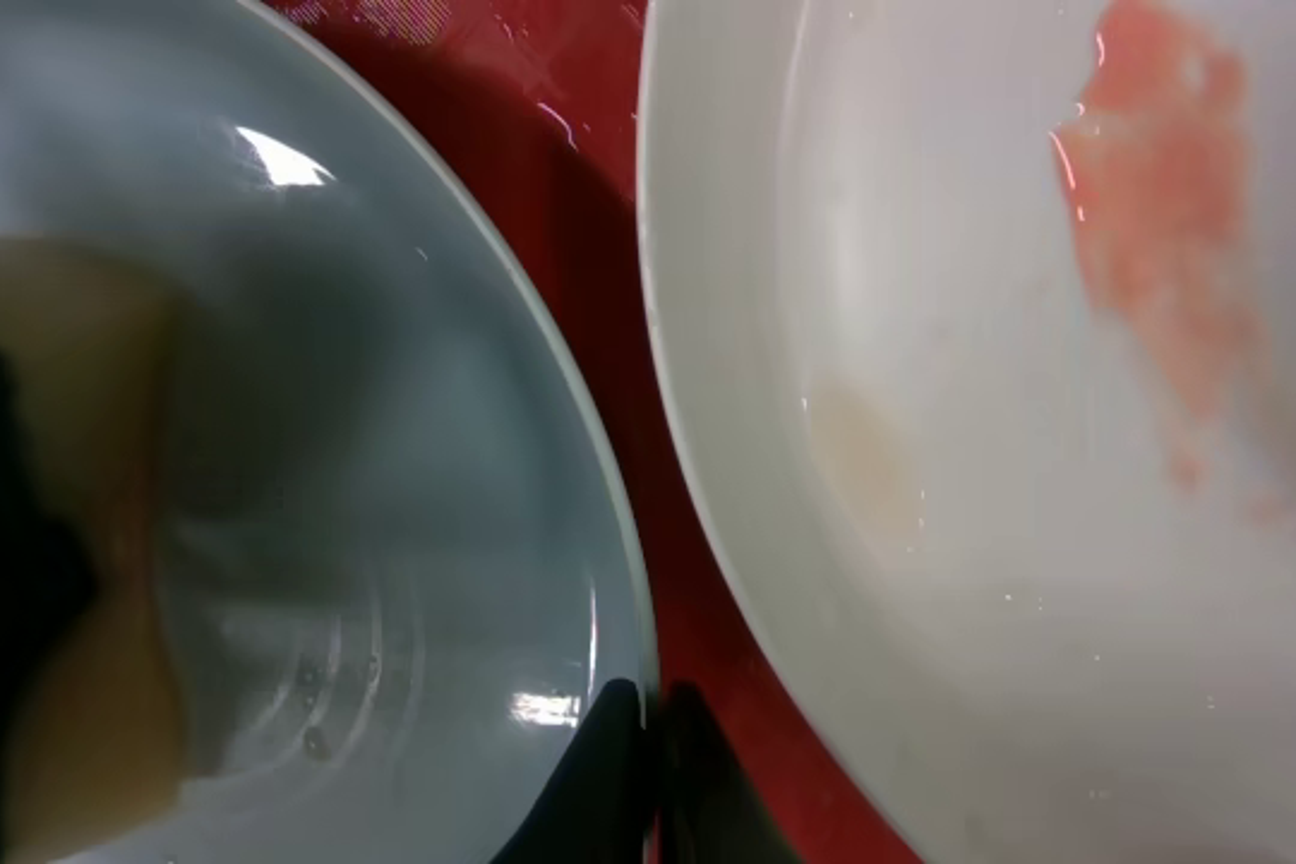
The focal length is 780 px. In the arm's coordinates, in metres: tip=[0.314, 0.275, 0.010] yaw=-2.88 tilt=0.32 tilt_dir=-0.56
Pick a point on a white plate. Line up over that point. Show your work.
White plate: at (1071, 565)
Going straight down, the gripper lands at: (668, 669)
Gap right in the image ≈ 0.049 m
Gap up in the image ≈ 0.019 m
Image right, in the arm's axes = (cos(yaw), sin(yaw)) = (cos(-2.88), sin(-2.88)) = (-0.966, -0.259)
Image up, in the arm's axes = (-sin(yaw), cos(yaw)) = (0.259, -0.966)
Move = gap right · image right + gap up · image up = 0.049 · (-0.966, -0.259) + 0.019 · (0.259, -0.966) = (-0.042, -0.031) m
Target = tip + move = (0.314, 0.275) + (-0.042, -0.031) = (0.272, 0.244) m
Length of the move = √((-0.042)² + (-0.031)²) = 0.052 m
Lined up to begin with (within 0.02 m)? 0.052 ≥ 0.02, so no
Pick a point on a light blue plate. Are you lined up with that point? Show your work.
Light blue plate: at (404, 584)
Going straight down, the gripper lands at: (668, 669)
Gap right in the image ≈ -0.040 m
Gap up in the image ≈ 0.008 m
Image right, in the arm's axes = (cos(yaw), sin(yaw)) = (cos(-2.88), sin(-2.88)) = (-0.966, -0.259)
Image up, in the arm's axes = (-sin(yaw), cos(yaw)) = (0.259, -0.966)
Move = gap right · image right + gap up · image up = -0.040 · (-0.966, -0.259) + 0.008 · (0.259, -0.966) = (0.041, 0.003) m
Target = tip + move = (0.314, 0.275) + (0.041, 0.003) = (0.355, 0.278) m
Length of the move = √(0.041² + 0.003²) = 0.041 m
Lined up (within 0.02 m)? 0.041 ≥ 0.02, so no
